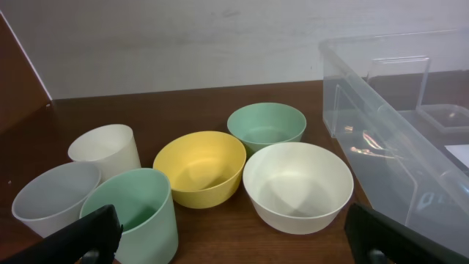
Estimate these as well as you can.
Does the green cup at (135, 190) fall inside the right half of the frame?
No
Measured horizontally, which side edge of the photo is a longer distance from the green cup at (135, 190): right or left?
Right
